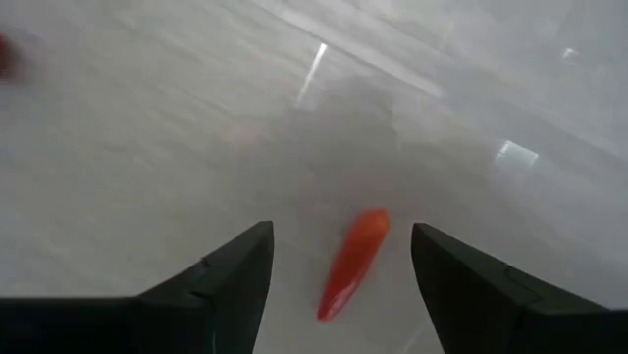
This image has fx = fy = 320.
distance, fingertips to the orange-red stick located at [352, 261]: 2.9 centimetres.
